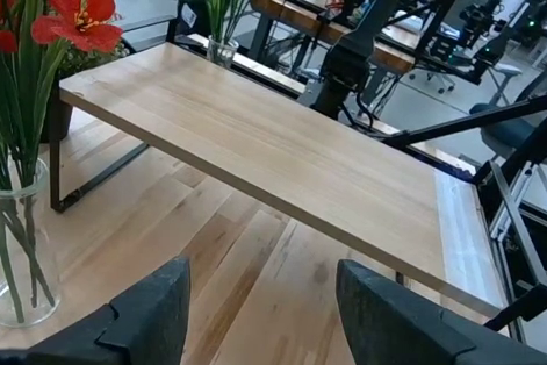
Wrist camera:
To hold on to the bloom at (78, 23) for as long as possible while panning, which way should the camera go, right or left?
[a] right
[b] left
b
Which half, bottom or top, does the bloom occupy after the frame is given a three-quarter turn anticlockwise?
[a] top
[b] bottom
a
